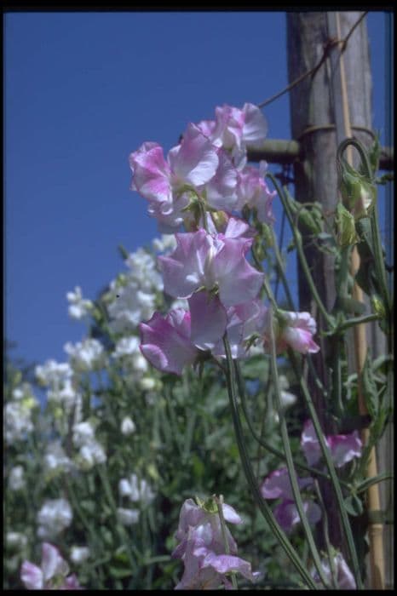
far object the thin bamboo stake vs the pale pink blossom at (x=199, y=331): the thin bamboo stake
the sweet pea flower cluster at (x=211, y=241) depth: 57.6 centimeters
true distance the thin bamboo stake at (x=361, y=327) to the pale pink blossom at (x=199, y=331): 27.2 centimeters
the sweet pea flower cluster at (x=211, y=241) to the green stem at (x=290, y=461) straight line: 10.6 centimeters
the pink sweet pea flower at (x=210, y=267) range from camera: 57.2 centimeters
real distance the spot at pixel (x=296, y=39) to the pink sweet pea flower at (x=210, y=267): 47.3 centimeters
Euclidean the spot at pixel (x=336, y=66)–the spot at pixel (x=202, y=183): 37.0 centimeters
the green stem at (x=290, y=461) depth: 56.4 centimeters
